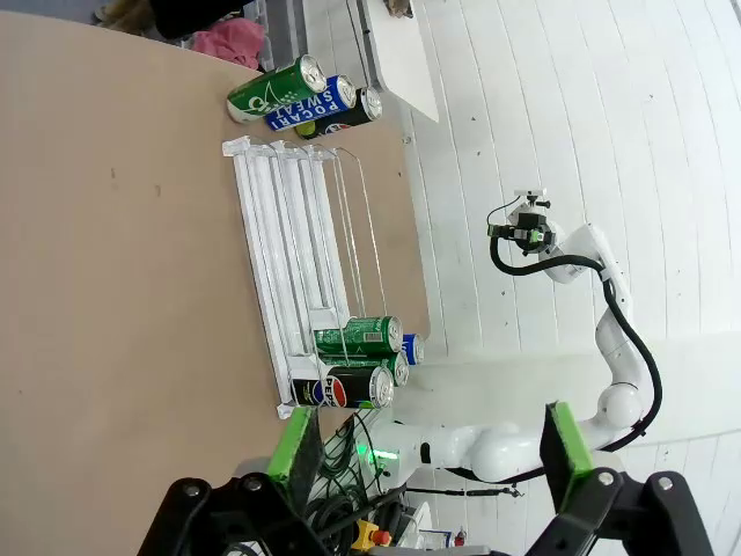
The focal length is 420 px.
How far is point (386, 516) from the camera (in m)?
1.10
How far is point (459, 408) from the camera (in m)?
2.10
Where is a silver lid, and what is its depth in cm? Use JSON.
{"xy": [313, 74], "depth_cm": 46.0}
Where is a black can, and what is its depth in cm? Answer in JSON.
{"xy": [361, 387], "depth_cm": 51.1}
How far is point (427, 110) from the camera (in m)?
1.46
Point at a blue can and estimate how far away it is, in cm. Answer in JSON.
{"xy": [338, 99], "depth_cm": 53.0}
